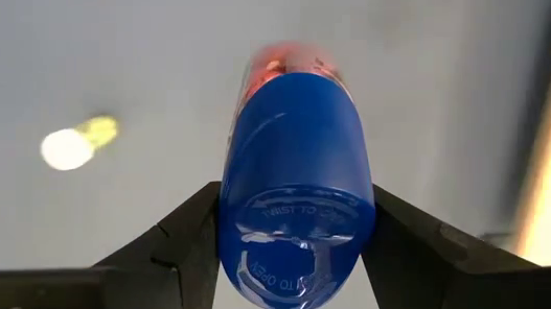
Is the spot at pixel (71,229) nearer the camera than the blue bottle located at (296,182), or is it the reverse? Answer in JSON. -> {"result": "blue bottle located at (296,182)"}
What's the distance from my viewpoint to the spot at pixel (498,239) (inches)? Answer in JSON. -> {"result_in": 12.7}
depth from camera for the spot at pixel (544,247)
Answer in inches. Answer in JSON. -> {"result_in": 10.8}
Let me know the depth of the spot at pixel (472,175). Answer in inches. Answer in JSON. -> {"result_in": 11.9}
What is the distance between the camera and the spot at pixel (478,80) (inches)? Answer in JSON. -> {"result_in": 10.9}
